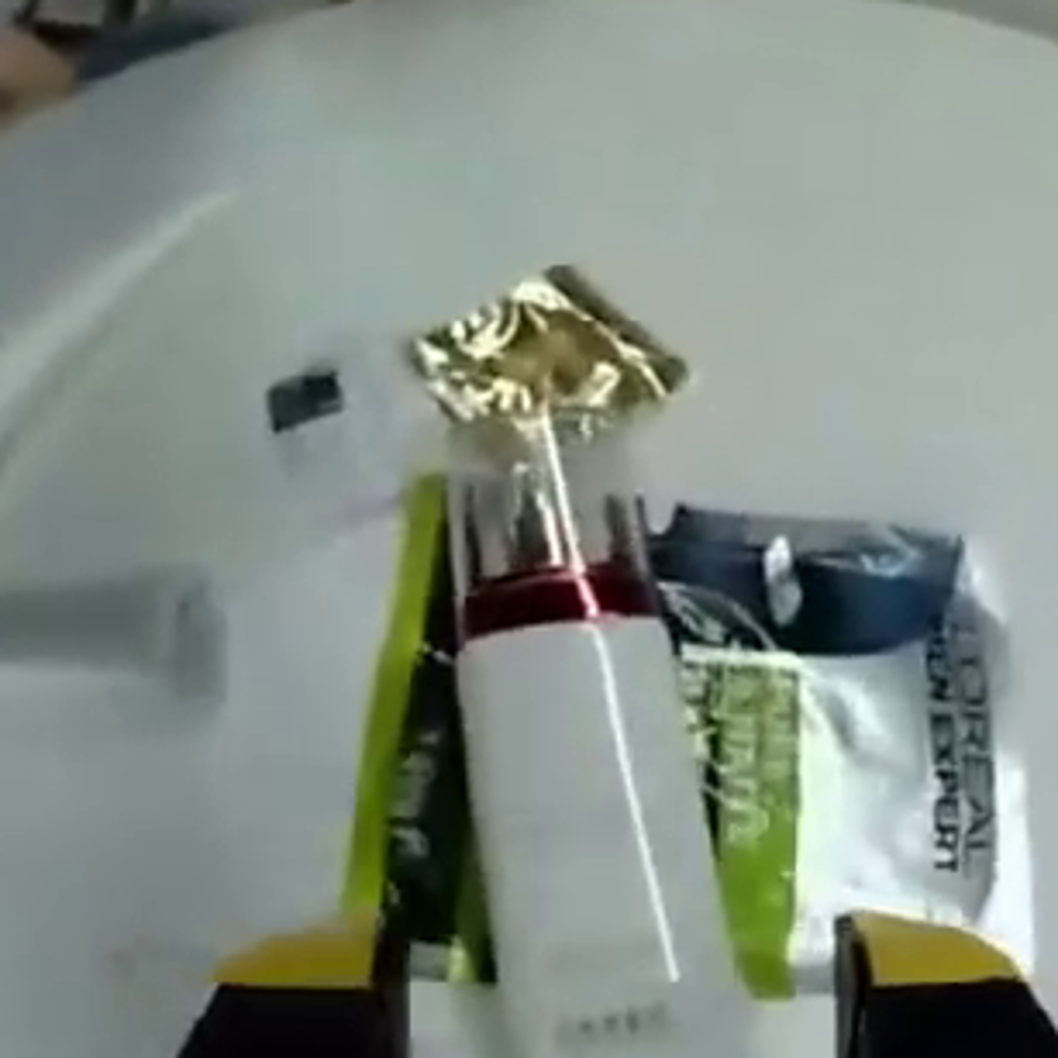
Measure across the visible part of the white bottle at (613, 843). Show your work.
Actual size ≈ 3.9 cm
Endpoints: (483, 863), (708, 829)
Size in the image = √((708 − 483)² + (863 − 829)²) = 228 px
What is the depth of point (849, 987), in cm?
8.7
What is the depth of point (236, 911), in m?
0.137
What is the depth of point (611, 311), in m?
0.219
